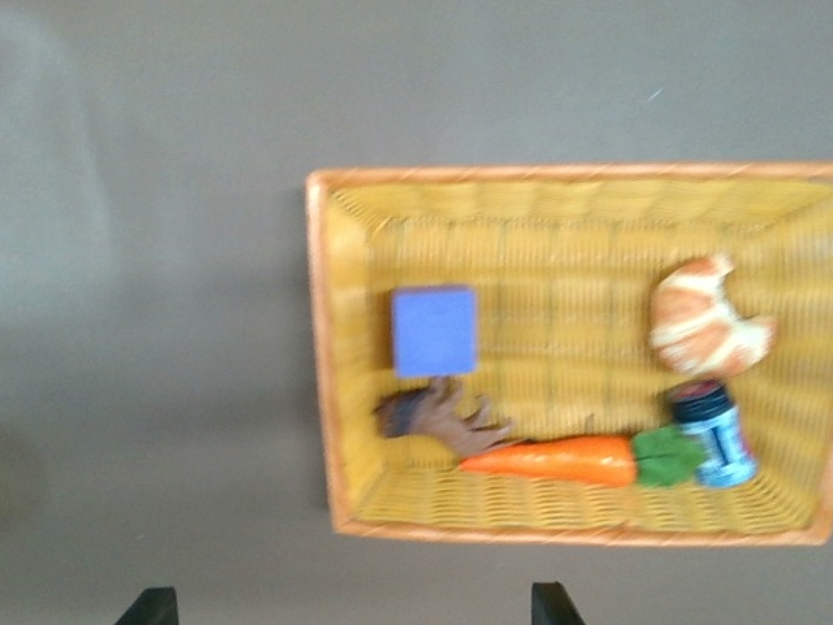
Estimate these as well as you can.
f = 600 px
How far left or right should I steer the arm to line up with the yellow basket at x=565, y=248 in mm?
Right 148 millimetres
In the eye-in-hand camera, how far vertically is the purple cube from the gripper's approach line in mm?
Up 69 millimetres
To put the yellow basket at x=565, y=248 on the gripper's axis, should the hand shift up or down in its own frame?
Up
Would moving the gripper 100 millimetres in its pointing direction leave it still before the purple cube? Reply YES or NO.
YES
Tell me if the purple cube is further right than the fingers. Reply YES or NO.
YES
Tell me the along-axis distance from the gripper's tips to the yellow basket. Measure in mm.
332 millimetres
